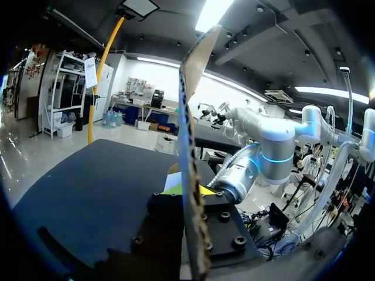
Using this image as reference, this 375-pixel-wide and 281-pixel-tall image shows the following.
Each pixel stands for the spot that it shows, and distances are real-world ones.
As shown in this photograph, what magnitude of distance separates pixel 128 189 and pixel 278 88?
547.2 centimetres

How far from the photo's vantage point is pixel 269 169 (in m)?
0.303

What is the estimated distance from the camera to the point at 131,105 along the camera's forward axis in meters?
3.920

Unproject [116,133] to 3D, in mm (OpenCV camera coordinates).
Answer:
(-1871, -93, 2855)

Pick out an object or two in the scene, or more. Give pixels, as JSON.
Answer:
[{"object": "lid", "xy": [189, 117]}]

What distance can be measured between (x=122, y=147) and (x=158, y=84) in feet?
13.823

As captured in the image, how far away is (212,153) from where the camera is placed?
7.650ft

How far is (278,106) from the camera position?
15.288ft

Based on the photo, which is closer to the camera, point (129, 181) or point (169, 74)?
point (129, 181)

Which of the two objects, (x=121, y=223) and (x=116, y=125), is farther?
(x=116, y=125)

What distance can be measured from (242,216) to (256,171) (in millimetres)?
1246

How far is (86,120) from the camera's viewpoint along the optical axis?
2750 millimetres

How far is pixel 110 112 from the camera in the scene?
3.134m

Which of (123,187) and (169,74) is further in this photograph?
(169,74)

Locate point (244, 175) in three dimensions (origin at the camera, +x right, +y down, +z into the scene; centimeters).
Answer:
(15.6, 10.7, 31.0)

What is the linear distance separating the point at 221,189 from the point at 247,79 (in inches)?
205.28

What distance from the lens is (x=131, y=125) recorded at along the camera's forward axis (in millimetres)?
3986

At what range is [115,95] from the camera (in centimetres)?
379.0
